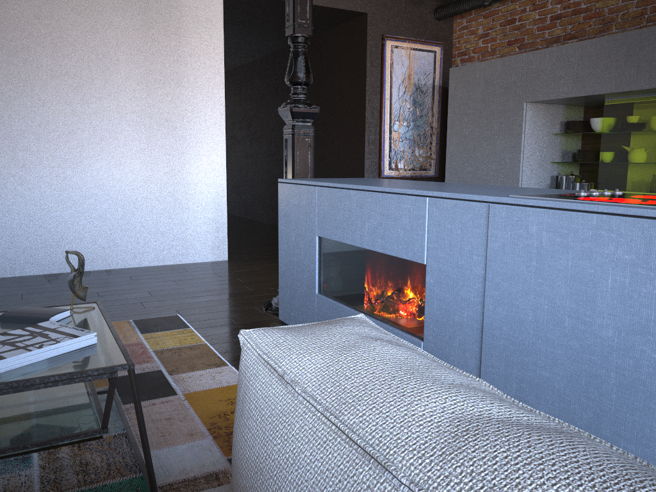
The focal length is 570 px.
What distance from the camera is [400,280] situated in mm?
2269

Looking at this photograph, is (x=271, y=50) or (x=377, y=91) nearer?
(x=377, y=91)

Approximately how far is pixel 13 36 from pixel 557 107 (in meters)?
4.35

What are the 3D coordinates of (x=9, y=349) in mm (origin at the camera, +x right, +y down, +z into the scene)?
(-851, 267, 1520)

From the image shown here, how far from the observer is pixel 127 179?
4.87 metres

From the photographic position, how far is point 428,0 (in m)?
6.04

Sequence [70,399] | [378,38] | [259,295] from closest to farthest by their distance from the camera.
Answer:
1. [70,399]
2. [259,295]
3. [378,38]

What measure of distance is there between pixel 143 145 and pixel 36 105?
2.81 feet

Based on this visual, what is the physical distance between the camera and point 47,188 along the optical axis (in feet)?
15.0

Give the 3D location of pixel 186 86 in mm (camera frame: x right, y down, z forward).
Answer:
(-1241, -1431, 4993)

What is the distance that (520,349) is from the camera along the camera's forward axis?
1708 millimetres

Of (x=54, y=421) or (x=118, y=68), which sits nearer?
(x=54, y=421)

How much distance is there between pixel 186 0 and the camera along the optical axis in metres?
4.89

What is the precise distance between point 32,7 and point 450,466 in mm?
4942

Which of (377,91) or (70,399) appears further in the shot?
(377,91)

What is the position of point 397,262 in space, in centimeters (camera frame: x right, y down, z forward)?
(28, 5, 228)

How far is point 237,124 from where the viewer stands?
30.5ft

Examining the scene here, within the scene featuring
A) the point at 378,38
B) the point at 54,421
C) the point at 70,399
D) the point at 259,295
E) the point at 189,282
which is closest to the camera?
the point at 54,421

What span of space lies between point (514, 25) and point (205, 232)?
3555 mm

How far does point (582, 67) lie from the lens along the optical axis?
160 inches

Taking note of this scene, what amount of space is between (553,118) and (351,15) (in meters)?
2.38

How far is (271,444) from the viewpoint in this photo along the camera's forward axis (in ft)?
2.52

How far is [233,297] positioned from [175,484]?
2.32m
